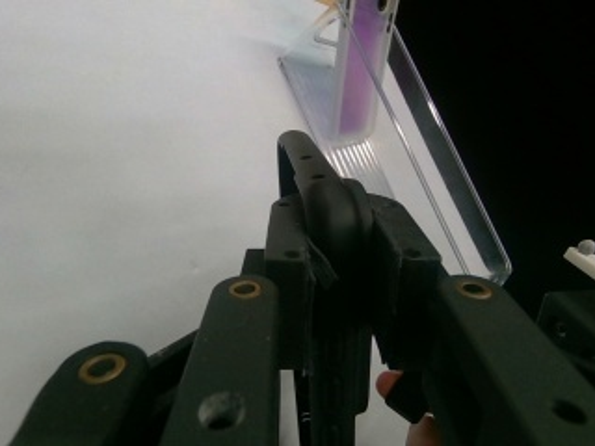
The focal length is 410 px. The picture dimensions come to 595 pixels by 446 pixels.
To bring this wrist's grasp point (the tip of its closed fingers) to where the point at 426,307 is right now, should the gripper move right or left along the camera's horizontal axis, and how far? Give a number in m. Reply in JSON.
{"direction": "right", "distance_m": 0.017}

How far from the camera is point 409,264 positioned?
78 mm

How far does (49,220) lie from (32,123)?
0.05 metres

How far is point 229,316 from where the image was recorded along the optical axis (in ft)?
0.21

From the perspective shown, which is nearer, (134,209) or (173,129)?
(134,209)

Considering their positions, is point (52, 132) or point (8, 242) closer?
point (8, 242)

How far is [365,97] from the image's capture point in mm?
361

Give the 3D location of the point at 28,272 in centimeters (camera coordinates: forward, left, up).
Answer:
(16.3, 11.0, -2.0)

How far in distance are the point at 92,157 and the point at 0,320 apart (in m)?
0.09

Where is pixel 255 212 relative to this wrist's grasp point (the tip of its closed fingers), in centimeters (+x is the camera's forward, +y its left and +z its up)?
(15.4, 3.6, 0.9)

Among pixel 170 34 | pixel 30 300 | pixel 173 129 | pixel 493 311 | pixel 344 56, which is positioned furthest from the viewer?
pixel 344 56

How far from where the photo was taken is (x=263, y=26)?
1.163 feet

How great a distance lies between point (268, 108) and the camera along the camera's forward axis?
31.7 cm

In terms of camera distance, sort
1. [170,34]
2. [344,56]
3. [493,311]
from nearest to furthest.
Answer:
1. [493,311]
2. [170,34]
3. [344,56]

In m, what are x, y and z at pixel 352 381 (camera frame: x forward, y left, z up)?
(0.102, -0.014, -0.040)

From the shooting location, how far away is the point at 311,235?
0.10 metres

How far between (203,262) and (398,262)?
16.2 centimetres

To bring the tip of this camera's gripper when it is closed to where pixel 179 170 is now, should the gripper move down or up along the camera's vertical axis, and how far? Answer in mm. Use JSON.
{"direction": "up", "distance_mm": 33}

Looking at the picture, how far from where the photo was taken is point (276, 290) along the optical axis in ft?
0.24

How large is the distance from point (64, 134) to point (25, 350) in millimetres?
102

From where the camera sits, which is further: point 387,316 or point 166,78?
point 166,78

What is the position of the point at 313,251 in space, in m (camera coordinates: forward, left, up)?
(0.093, -0.004, -0.007)

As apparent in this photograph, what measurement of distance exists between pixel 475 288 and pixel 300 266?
0.107ft

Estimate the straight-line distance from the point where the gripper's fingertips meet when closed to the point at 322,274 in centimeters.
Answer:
2.3

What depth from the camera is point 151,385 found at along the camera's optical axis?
0.200 ft

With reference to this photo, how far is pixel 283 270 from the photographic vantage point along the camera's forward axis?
7.8 centimetres

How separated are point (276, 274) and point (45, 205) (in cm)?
14.6
